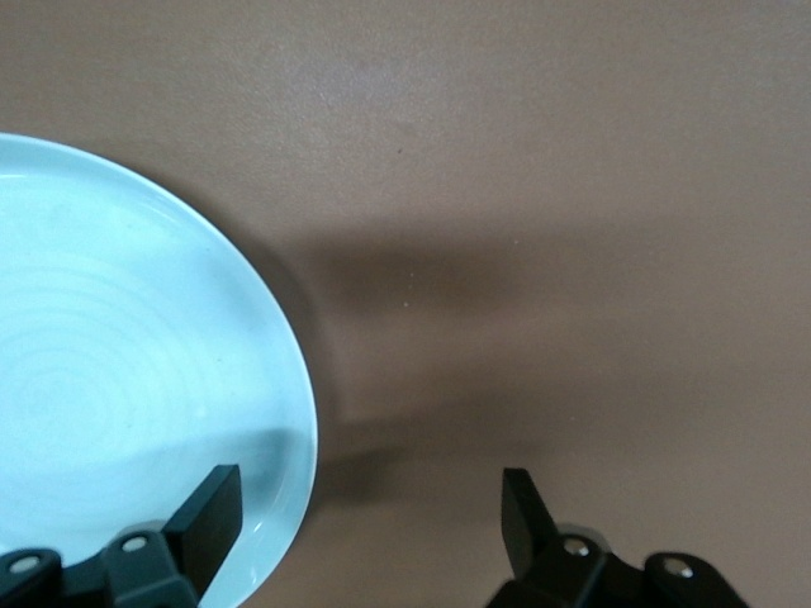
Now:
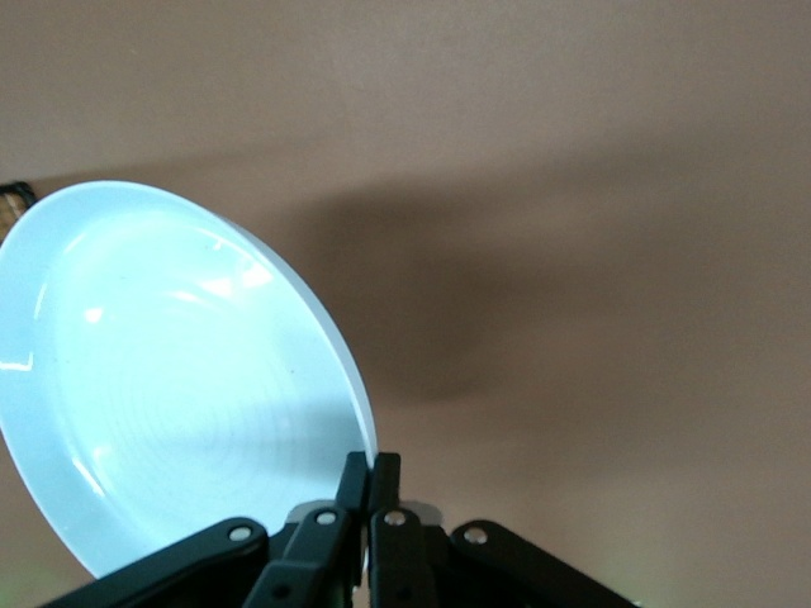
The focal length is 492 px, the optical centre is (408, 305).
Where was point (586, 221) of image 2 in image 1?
[371, 344]
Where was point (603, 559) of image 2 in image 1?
out of view
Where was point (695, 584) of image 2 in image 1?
out of view
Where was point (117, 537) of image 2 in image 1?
out of view
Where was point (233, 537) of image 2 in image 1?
on the gripper
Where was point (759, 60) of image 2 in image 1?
[698, 42]
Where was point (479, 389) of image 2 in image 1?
out of view
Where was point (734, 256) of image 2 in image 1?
[660, 426]
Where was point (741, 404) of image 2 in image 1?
out of view
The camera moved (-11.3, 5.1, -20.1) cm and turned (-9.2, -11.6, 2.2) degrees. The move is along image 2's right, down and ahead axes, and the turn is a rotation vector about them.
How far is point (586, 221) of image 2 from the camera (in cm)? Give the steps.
In image 1: (371, 344)
Lens distortion: small
Corrected for the turn = (371, 344) rotated by (9.2, 11.6, -2.2) degrees = (471, 264)
Shift in x = 471 − 586 = -115 px
Pixels from centre = 471 − 408 = 63 px
Depth = (focal length × move right − pixels from centre × move ahead) ÷ shift = (492 × (-11.3) − 63 × (-20.1)) ÷ (-115) = (-5559.6 − (-1266.3)) ÷ (-115) = -4293.3 ÷ (-115) = 37.3 cm
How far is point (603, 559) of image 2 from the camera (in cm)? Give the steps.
In image 1: out of view, so can't triangulate
Depth by eye ≈ 49.8 cm
